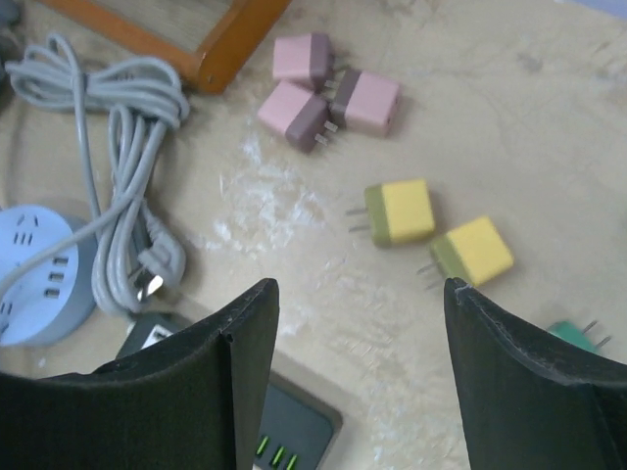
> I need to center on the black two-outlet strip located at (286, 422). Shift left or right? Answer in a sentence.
The lateral correction needed for the black two-outlet strip located at (286, 422) is to the left.
